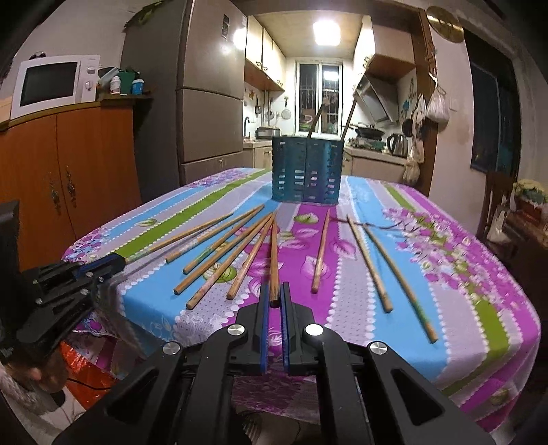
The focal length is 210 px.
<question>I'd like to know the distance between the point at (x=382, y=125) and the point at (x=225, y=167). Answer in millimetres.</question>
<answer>2203 mm</answer>
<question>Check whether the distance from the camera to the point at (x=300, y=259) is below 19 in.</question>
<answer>Yep</answer>
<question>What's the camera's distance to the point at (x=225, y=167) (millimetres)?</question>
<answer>1149 mm</answer>
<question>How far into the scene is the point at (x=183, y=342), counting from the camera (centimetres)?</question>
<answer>15.7 cm</answer>
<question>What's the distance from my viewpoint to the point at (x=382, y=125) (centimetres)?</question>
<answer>218.5 cm</answer>
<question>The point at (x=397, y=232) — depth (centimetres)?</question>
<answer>31.5 cm</answer>
